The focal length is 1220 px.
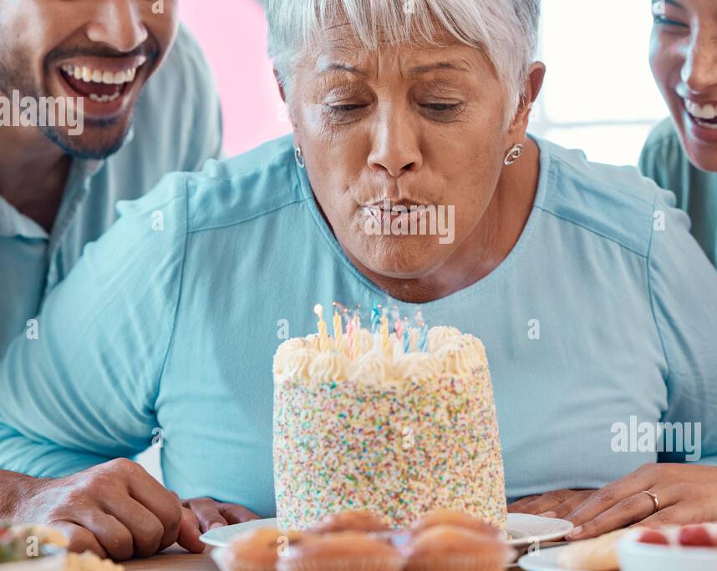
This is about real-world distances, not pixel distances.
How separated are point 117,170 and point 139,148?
0.07 m

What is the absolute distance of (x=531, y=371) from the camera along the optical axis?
1552 millimetres

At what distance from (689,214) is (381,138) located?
846 mm

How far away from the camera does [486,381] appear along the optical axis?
1.18 meters

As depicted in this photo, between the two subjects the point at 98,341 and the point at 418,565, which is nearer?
the point at 418,565

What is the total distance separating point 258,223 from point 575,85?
4.84 feet

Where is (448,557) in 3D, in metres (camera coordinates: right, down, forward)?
(0.06, 0.19, 0.84)

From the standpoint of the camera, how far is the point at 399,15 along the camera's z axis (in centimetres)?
135

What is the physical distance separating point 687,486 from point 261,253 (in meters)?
0.63

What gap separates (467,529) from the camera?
0.88 m

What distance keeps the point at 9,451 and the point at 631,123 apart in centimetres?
177

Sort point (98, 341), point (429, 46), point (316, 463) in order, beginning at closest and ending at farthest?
point (316, 463) < point (429, 46) < point (98, 341)

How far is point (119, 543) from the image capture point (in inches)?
48.4

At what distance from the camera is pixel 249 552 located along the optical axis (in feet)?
2.90

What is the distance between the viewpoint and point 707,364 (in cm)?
164

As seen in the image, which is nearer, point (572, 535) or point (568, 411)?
point (572, 535)

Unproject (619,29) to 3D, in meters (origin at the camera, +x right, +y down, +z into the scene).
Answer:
(0.60, -0.59, 2.79)

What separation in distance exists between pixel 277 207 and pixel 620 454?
1.82 ft

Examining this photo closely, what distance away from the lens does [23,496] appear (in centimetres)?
133

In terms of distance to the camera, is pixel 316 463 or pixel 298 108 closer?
pixel 316 463

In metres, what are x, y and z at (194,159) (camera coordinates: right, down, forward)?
(-0.31, -0.24, 2.32)

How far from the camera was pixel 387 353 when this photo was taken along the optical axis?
116 centimetres

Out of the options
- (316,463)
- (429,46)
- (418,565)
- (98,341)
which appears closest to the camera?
(418,565)
